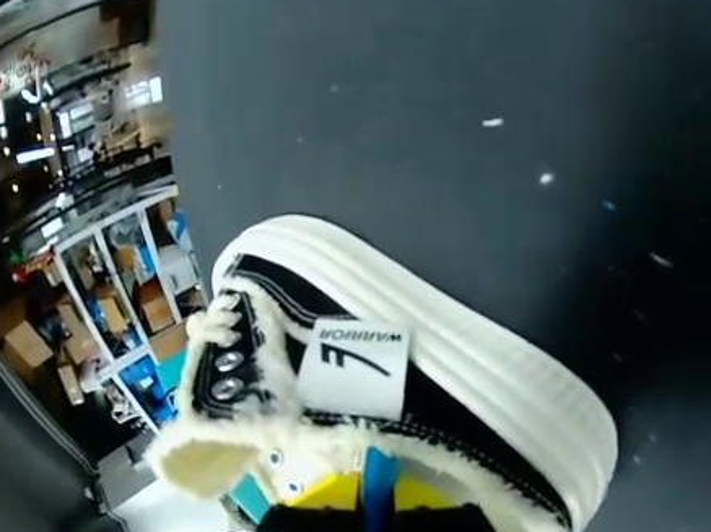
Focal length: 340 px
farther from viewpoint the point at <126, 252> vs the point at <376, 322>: point at <126, 252>
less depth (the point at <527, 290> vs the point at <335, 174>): point at <527, 290>
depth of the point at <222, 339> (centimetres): 13.9
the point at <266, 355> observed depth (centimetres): 12.2
